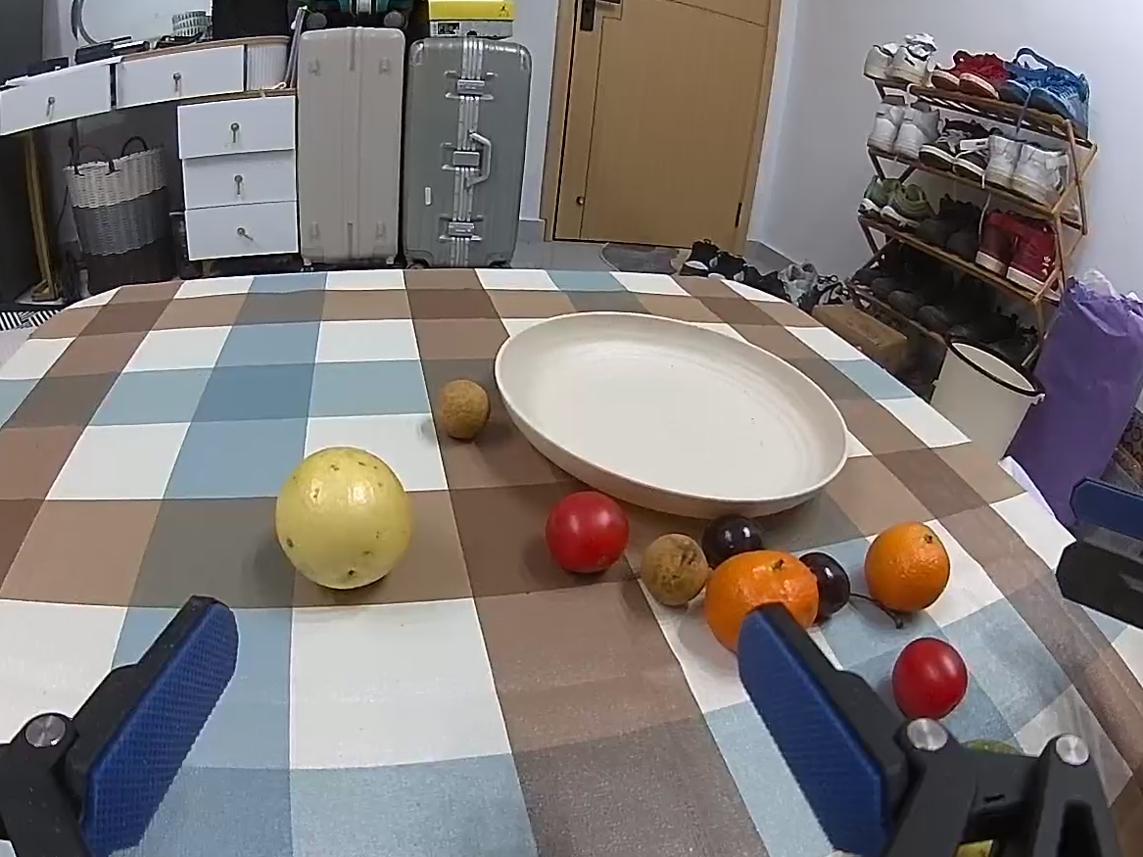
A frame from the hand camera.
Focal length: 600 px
How much jaw opening does the yellow round fruit at (345, 517) require?

~4.8 centimeters

Q: distance between the yellow round fruit at (345, 517) and the empty cream plate at (671, 412)?

~21.5 centimeters

Which one is deeper in the image, the empty cream plate at (671, 412) or the yellow round fruit at (345, 517)?

the empty cream plate

